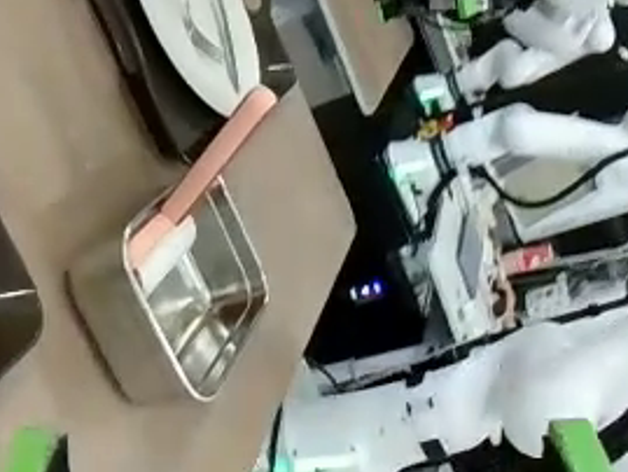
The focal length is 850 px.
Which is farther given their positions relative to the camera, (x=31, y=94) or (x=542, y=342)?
(x=542, y=342)

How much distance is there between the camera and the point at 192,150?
0.746m

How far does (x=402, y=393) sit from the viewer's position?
1.054 metres

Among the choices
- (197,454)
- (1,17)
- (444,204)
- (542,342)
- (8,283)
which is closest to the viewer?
(8,283)

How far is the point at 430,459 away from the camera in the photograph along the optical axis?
1056 mm

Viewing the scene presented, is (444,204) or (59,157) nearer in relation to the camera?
(59,157)

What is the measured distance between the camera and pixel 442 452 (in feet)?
3.408

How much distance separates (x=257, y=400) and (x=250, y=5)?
520 millimetres

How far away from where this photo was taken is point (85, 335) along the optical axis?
525 millimetres

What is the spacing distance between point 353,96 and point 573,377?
116.2 centimetres

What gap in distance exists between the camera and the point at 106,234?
579mm

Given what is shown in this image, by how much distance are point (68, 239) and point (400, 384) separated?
62.4cm

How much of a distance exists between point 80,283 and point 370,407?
2.018ft

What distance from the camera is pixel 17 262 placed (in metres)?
0.440

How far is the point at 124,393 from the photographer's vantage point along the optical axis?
544 millimetres

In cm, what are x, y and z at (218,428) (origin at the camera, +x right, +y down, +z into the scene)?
(-7.4, 15.0, 64.6)

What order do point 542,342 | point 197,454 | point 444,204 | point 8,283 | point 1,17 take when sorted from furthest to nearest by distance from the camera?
point 444,204
point 542,342
point 197,454
point 1,17
point 8,283

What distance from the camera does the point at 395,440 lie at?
1.038 metres

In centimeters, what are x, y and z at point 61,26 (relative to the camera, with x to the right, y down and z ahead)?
(-18.8, -15.5, 60.0)

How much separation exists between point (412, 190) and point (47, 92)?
157.6 centimetres

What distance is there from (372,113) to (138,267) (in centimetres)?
157.8

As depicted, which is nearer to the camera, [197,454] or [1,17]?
[1,17]

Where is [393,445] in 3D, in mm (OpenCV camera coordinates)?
(100, 262, 1042)
